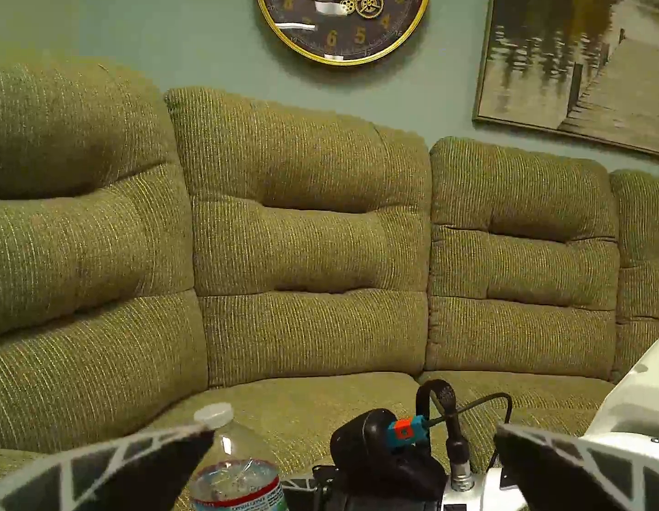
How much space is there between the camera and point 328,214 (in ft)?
3.789

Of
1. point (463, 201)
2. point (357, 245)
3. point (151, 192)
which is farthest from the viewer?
point (463, 201)

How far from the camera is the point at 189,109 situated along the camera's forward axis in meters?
1.002

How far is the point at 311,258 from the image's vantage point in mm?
1076

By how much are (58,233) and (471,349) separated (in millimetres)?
1002

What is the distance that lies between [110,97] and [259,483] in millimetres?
754

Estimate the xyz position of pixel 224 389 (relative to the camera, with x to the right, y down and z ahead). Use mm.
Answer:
(-224, 276, 917)

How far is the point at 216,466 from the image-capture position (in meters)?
0.276

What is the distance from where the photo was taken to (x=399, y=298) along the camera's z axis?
1.187 m

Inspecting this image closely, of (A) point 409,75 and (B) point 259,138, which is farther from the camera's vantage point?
(A) point 409,75

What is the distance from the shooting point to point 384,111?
1618 mm

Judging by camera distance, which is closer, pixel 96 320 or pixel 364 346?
pixel 96 320

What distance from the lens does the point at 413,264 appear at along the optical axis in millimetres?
1220

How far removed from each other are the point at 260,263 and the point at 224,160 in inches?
9.31

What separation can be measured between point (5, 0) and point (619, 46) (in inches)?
79.50

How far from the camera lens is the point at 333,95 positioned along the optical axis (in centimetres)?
160.4

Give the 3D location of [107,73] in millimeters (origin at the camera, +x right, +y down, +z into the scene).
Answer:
(-410, -340, 816)

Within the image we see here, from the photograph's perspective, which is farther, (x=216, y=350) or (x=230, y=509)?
(x=216, y=350)

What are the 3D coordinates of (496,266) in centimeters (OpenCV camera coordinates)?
(47.3, 2.2, 123.9)

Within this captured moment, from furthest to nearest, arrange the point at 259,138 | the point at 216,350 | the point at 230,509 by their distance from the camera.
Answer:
1. the point at 259,138
2. the point at 216,350
3. the point at 230,509

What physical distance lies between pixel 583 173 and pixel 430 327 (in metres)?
0.668

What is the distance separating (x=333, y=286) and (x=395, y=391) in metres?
0.305

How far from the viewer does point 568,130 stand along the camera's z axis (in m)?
1.611
